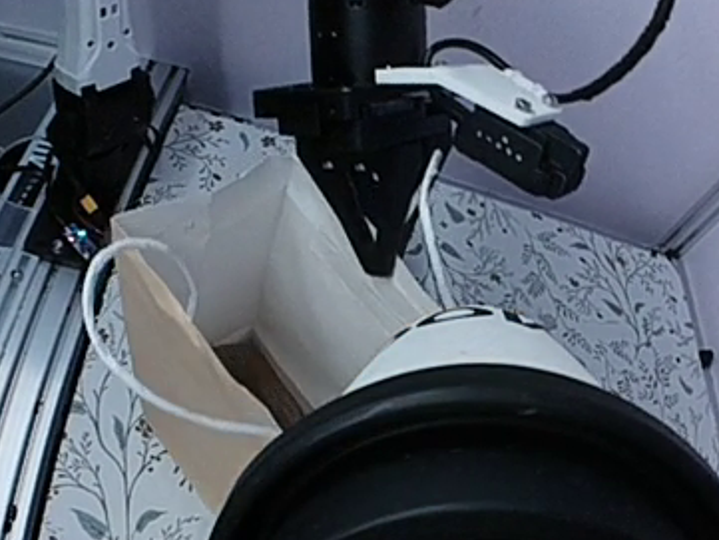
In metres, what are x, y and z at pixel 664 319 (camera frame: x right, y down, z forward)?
(0.394, 0.062, 0.817)

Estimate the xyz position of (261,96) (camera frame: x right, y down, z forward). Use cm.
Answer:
(-4.6, -7.9, 30.5)

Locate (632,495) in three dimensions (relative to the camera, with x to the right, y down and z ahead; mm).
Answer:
(33, 28, 76)

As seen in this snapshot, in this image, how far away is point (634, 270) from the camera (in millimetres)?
858

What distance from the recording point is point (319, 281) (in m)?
0.414

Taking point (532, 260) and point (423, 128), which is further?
point (532, 260)

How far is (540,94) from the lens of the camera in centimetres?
27.5

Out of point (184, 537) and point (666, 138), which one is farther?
point (666, 138)

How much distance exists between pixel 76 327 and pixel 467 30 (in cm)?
51.1

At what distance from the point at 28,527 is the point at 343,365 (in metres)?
0.280

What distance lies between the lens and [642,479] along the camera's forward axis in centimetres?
8.0

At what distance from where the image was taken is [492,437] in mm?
82

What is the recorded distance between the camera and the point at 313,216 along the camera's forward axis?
0.394 meters

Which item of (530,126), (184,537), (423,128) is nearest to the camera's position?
(530,126)

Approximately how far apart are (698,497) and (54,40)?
2.772 ft

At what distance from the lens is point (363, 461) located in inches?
3.32

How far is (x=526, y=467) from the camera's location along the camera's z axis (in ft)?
0.251

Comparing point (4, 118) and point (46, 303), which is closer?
point (46, 303)

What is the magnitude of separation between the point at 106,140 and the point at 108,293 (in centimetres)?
13.7

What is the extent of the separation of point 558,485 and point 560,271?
2.510 ft

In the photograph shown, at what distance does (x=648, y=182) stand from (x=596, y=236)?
111 millimetres

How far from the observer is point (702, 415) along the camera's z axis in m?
0.736

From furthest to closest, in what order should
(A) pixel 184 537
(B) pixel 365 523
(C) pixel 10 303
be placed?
(C) pixel 10 303
(A) pixel 184 537
(B) pixel 365 523
